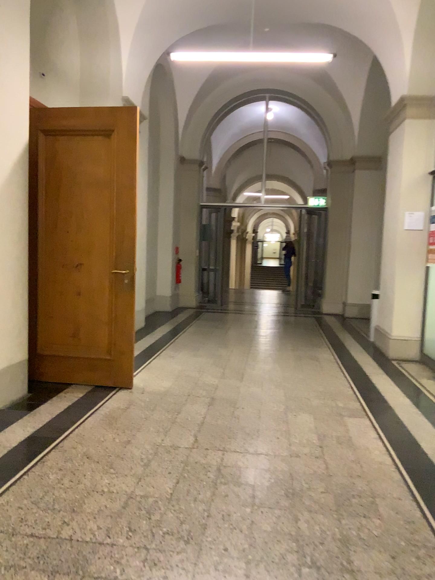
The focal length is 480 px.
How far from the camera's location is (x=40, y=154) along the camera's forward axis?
4156 mm

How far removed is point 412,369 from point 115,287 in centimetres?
304

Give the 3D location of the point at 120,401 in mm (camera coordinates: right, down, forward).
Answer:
(-745, 906, 3713)

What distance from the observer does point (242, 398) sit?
12.7 feet

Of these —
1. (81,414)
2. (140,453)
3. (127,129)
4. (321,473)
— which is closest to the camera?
(321,473)

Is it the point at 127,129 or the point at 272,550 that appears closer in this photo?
the point at 272,550

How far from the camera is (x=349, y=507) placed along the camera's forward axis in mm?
2291

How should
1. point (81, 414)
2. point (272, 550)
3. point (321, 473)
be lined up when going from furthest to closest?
point (81, 414)
point (321, 473)
point (272, 550)

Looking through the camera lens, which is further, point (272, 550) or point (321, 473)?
point (321, 473)

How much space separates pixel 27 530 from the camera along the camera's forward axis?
2010 millimetres

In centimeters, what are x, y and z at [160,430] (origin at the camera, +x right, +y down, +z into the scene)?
(-36, 96, 315)

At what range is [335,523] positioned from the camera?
216cm

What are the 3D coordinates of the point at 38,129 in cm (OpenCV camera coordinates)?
(-153, -133, 414)

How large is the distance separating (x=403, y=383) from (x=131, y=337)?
2497 mm

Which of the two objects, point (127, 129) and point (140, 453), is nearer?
point (140, 453)

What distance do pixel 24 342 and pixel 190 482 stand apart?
6.78 ft

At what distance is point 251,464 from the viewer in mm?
2699

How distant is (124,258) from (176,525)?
2.43 m

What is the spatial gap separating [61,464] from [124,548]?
0.85m

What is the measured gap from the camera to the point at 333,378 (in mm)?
4520

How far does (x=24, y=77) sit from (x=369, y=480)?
11.7ft

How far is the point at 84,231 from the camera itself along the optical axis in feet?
13.6

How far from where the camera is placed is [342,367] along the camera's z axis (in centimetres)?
495
